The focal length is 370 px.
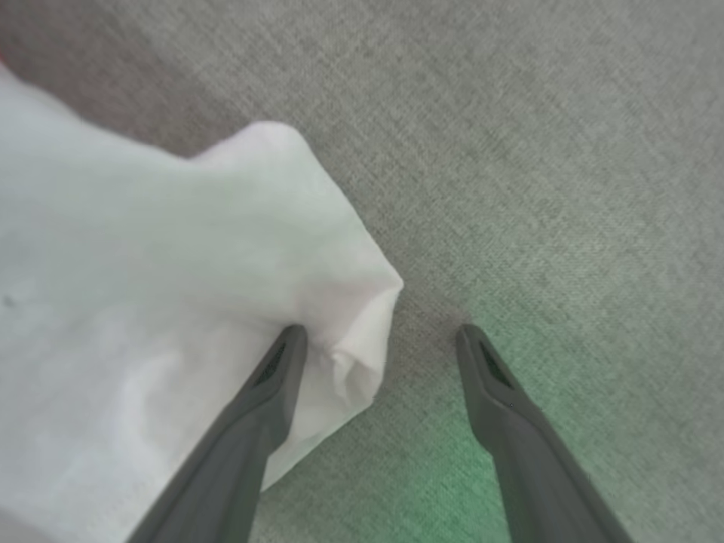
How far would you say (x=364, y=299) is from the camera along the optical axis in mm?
91

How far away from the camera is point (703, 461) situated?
0.386ft

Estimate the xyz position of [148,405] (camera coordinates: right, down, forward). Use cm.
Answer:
(-4.8, 3.0, 8.5)

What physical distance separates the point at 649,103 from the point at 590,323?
0.075 m

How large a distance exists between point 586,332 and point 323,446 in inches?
3.21

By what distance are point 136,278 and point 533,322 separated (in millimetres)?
102

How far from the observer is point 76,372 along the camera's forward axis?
0.083 meters

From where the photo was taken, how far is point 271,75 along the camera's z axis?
0.093 m

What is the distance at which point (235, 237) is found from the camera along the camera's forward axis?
3.33 inches

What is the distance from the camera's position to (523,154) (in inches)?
4.16

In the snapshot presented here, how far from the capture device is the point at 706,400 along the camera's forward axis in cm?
11.8

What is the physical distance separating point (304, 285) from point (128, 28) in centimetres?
7.4

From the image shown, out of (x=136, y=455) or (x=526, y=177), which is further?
(x=526, y=177)

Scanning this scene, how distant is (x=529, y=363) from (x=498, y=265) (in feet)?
0.097

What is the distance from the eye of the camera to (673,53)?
11.9 centimetres

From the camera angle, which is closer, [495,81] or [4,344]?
[4,344]

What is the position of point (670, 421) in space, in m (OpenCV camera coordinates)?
(0.098, 0.048, 0.115)

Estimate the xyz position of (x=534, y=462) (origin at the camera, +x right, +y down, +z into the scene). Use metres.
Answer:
(0.031, 0.034, 0.066)

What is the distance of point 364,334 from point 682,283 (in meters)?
0.108

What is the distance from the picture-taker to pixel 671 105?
118 millimetres
